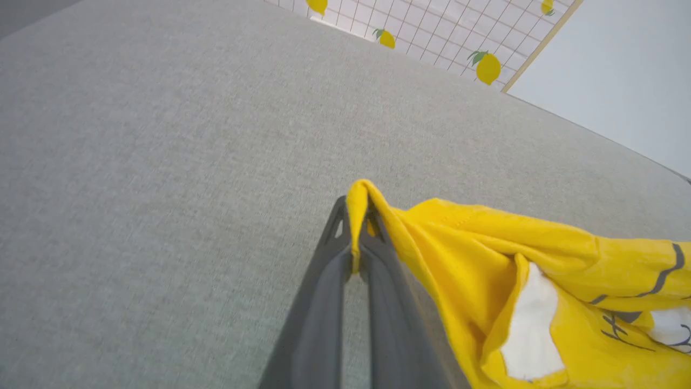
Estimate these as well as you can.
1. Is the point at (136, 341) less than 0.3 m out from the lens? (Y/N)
Y
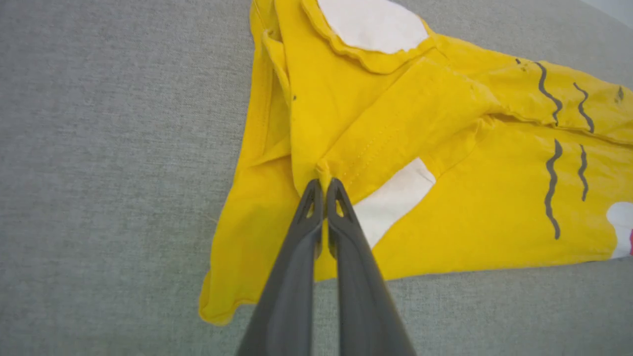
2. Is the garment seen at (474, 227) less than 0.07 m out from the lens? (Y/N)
N
